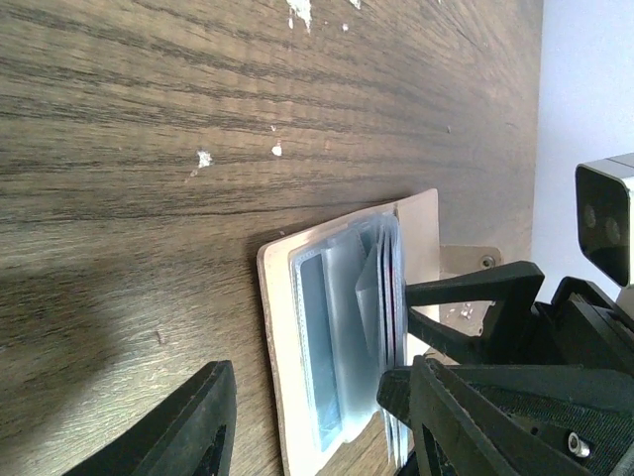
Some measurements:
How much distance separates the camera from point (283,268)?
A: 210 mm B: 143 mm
B
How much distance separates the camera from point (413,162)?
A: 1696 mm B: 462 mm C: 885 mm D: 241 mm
D
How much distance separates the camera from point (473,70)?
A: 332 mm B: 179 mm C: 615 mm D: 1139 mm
A
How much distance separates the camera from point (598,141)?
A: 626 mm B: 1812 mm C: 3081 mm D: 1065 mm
A
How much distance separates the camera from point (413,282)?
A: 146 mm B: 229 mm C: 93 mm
B
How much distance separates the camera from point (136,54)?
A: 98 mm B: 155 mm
A
